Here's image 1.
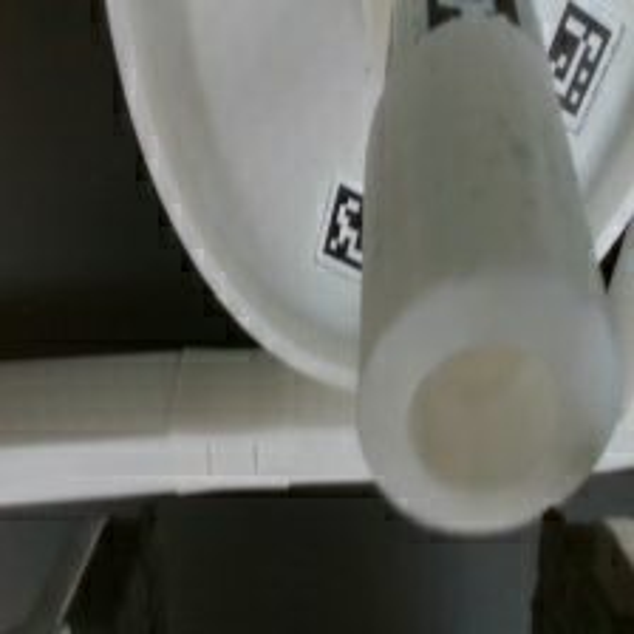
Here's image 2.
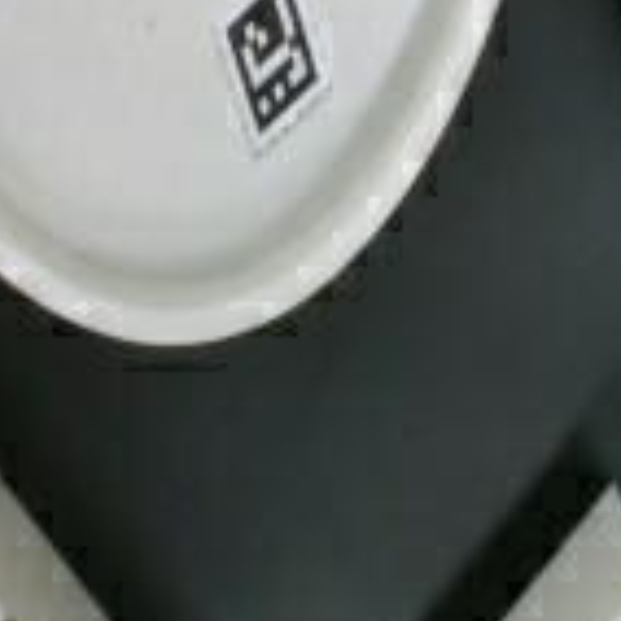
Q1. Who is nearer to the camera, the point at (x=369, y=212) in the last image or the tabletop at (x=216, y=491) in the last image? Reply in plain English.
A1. Pretty sure it's the point at (x=369, y=212) in the last image.

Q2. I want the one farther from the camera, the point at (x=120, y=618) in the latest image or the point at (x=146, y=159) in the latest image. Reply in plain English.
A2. Looks like the point at (x=120, y=618) in the latest image.

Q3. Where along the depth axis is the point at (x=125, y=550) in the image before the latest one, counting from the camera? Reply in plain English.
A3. About 75 millimeters from the camera.

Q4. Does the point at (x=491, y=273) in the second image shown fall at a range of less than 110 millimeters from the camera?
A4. no

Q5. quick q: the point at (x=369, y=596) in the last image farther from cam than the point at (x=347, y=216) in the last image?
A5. yes

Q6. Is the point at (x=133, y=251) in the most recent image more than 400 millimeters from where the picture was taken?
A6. no

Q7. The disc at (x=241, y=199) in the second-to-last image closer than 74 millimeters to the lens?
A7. no

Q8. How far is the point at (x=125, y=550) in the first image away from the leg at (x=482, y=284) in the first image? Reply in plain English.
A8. Close to 63 millimeters.

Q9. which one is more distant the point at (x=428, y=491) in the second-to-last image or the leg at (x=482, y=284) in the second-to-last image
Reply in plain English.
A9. The point at (x=428, y=491) in the second-to-last image is farther.

